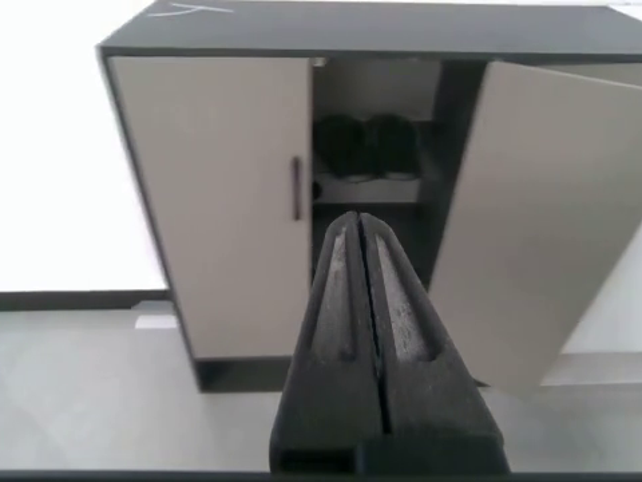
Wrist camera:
So how far away from us is the point at (434, 99) in this picture, in inches? Leave out the unit. Answer: 25.7
For this image, determine the depth of the point at (191, 352). I need it in inches. Leave out the unit. Answer: 26.1
Say the depth of the point at (96, 237). I need it in inches. Leave out the unit. Answer: 30.2
Am I right that the point at (440, 209) is closer to the camera than the point at (551, 204), or not? Answer: Nope
the point at (535, 200) further than 46 inches from cam Answer: Nope
How far off is the point at (213, 358) from whoever took this picture, in inches? Leave out the unit. Answer: 26.6
Distance of the point at (191, 352) relative to the point at (551, 204), in inches? Leave out the unit. Answer: 20.8
